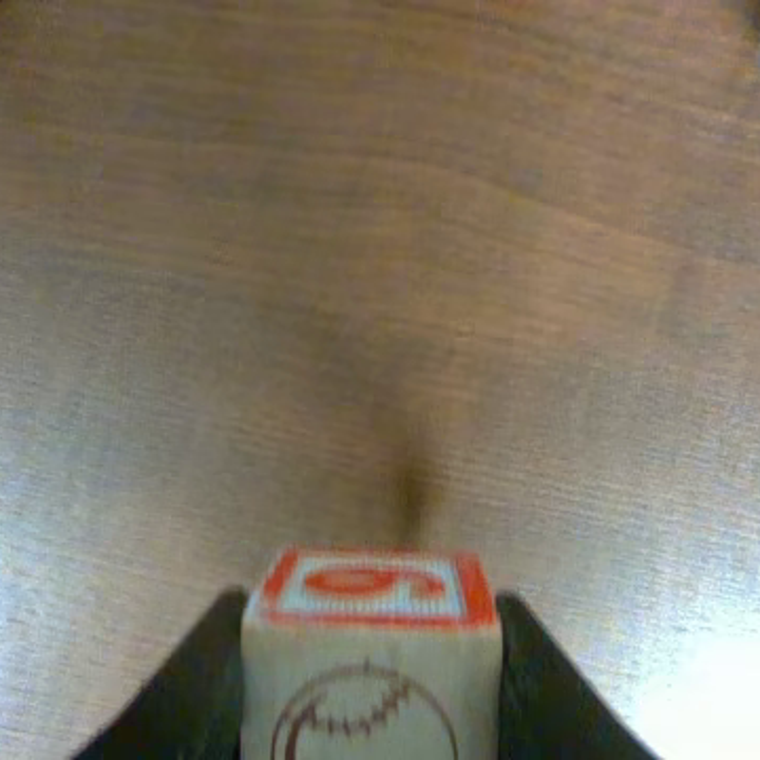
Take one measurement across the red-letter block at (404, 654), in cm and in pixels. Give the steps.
Actual span ~ 2.7 cm
Opposite edges: (243, 654), (501, 654)
Apparent span = 501 - 243 = 258 px
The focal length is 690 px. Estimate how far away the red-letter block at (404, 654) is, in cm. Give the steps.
Distance = focal length * actual span / apparent span = 690 * 2.7 / 258 = 7.2 cm
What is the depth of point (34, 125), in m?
0.117
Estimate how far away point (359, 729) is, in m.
0.071
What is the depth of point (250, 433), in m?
0.120
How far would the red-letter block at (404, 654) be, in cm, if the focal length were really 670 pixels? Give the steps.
Distance = focal length * actual span / apparent span = 670 * 2.7 / 258 = 7.0 cm
